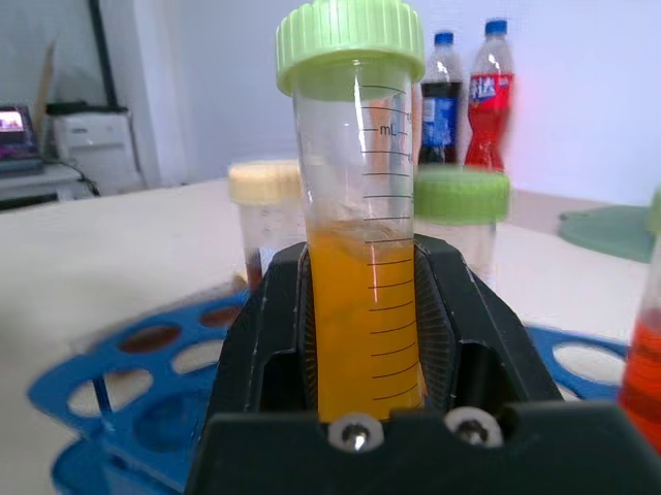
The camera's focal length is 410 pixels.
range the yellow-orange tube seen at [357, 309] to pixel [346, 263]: 1.0 centimetres
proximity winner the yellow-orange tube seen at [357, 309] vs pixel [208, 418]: pixel [208, 418]
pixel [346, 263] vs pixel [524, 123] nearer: pixel [346, 263]
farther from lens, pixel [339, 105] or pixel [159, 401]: pixel [159, 401]
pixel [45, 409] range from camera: 13.7 centimetres
